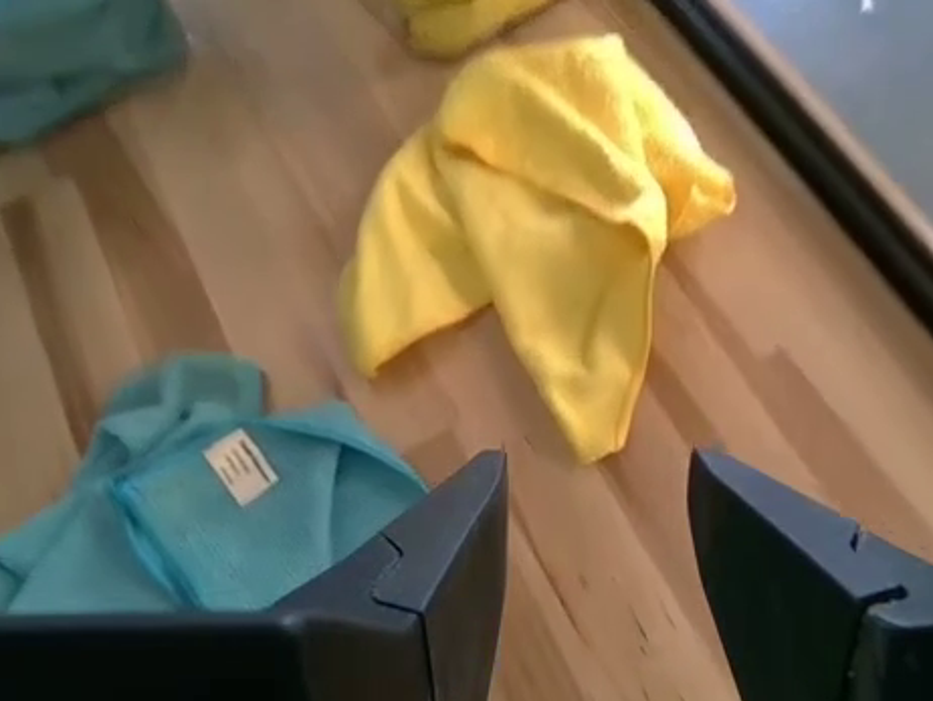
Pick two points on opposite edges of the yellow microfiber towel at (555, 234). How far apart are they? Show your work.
Actual size ≈ 15.4 cm
Edges: (392, 159), (651, 279)
Size in pixels = √((651 − 392)² + (279 − 159)²) = 285 px
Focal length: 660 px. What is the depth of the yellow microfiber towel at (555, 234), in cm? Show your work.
Distance = focal length × actual size / size in pixels = 660 × 15.4 / 285 = 35.7 cm
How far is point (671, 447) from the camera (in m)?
0.321
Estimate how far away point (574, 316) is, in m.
0.335
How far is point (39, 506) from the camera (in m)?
0.317
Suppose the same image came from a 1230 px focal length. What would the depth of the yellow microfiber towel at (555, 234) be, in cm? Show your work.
Distance = focal length × actual size / size in pixels = 1230 × 15.4 / 285 = 66.5 cm
